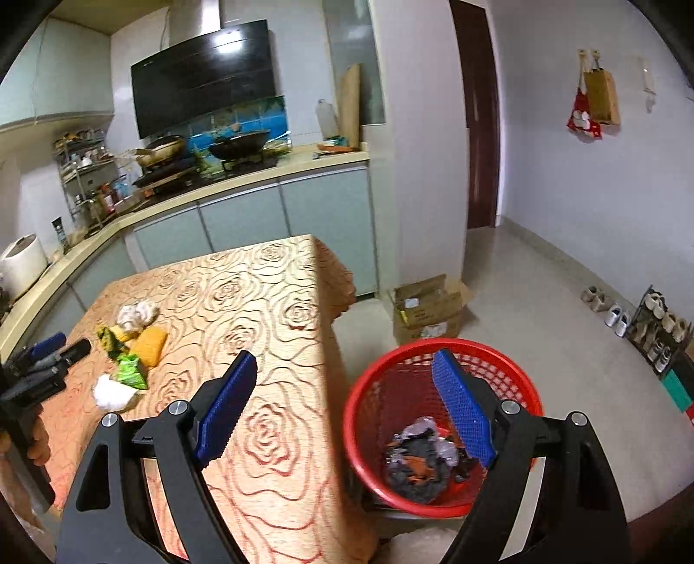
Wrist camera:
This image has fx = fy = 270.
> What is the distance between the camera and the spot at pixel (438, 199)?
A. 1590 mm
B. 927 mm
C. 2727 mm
B
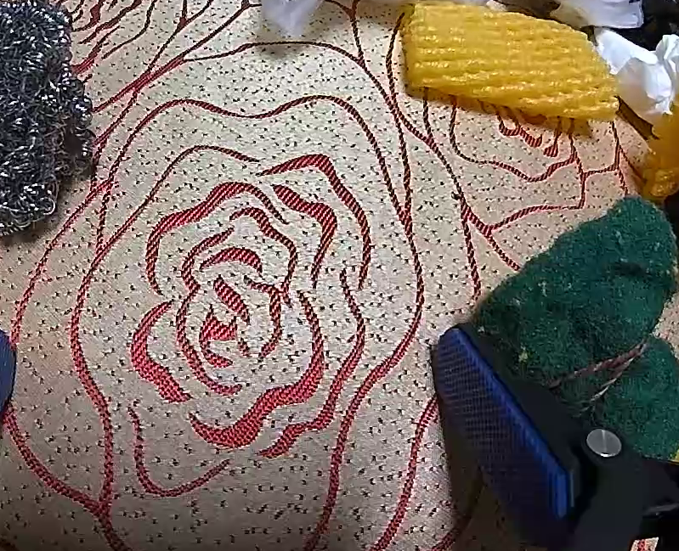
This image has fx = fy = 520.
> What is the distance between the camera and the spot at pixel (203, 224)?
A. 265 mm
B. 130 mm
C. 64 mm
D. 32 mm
B
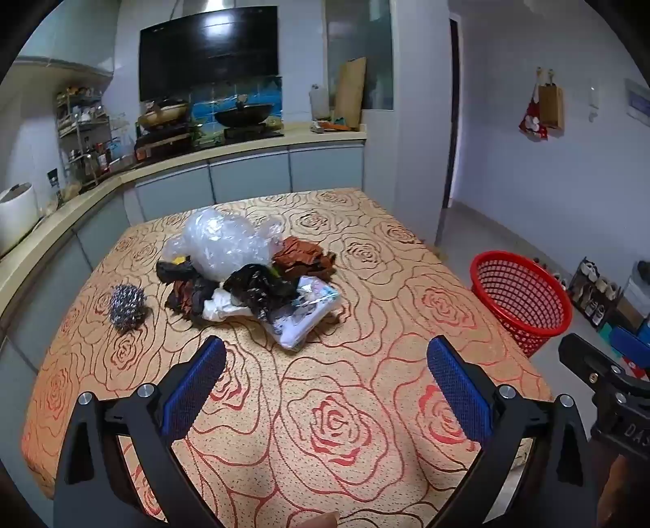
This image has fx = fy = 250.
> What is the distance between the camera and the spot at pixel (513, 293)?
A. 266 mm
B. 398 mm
B
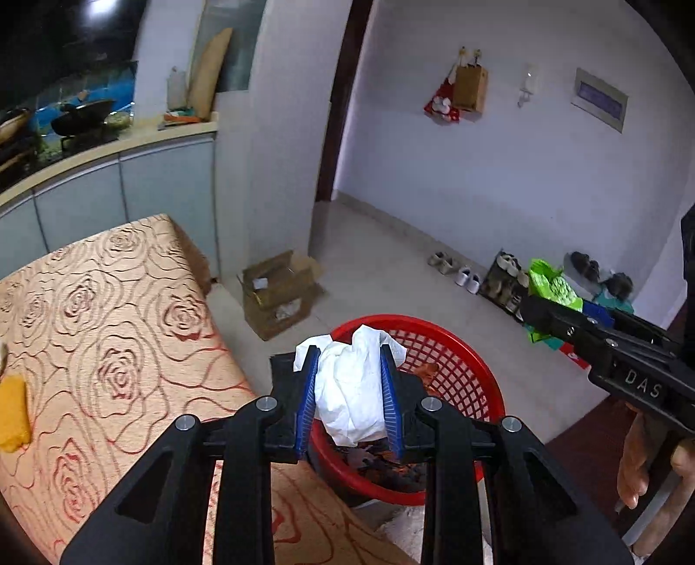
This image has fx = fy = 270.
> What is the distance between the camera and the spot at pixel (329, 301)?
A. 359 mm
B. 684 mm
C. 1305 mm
C
